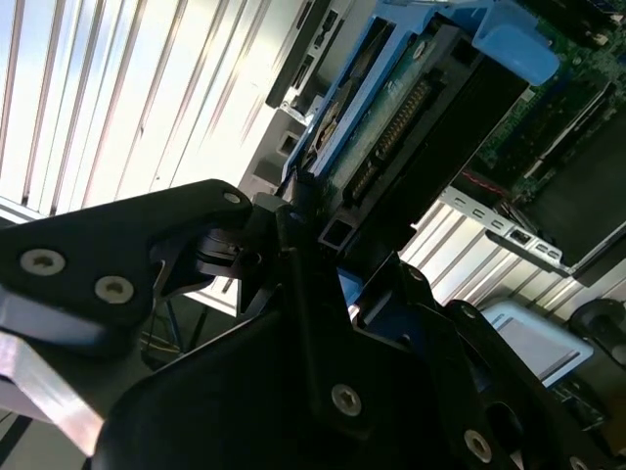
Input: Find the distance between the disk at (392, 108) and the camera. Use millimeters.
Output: around 113mm
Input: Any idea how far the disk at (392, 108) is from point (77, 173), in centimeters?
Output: around 55.0cm
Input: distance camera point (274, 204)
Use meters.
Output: around 0.130m
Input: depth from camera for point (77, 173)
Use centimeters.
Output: around 53.5cm
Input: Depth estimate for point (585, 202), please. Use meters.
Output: around 0.413m
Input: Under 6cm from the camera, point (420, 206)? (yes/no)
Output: no
